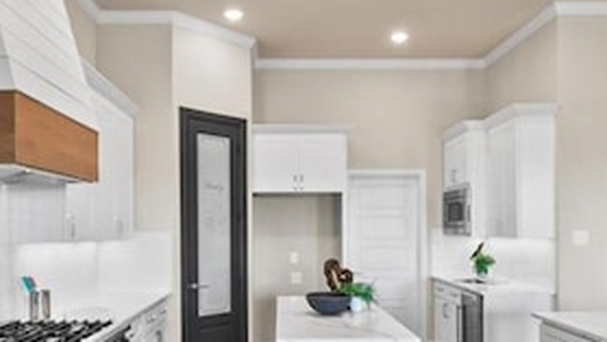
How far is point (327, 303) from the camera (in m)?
3.482
